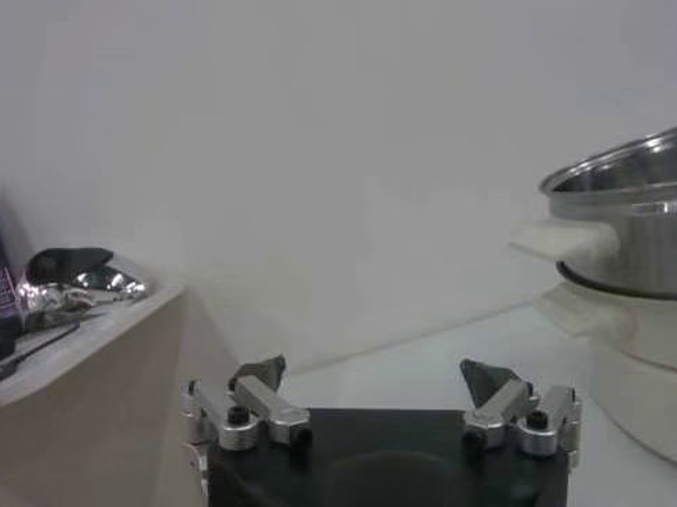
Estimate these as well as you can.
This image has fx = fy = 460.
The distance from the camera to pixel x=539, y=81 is 64.2 cm.
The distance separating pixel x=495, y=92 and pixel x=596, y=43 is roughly 15.2 cm.
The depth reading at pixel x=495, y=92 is 65.3 cm.
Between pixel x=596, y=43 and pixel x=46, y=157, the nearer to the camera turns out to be pixel x=596, y=43.
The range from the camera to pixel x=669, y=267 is 27.0 cm.
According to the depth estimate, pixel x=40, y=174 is 76.1 cm from the camera.
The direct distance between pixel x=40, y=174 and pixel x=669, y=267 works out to 86.1 cm.
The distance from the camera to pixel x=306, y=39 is 66.9 cm.
